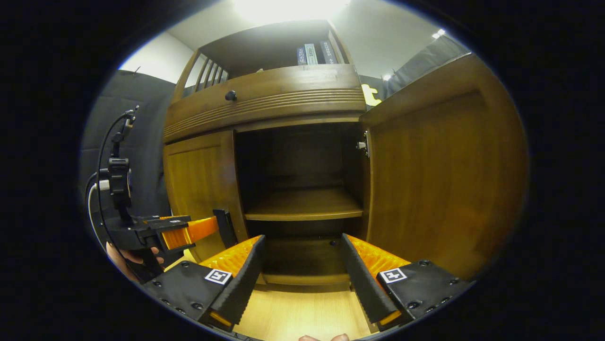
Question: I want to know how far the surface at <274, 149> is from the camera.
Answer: 0.405 meters

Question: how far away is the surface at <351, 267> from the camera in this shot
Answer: 0.096 meters

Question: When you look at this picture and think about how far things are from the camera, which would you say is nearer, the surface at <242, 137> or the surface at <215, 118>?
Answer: the surface at <215, 118>

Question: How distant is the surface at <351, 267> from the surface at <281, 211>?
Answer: 0.150 meters

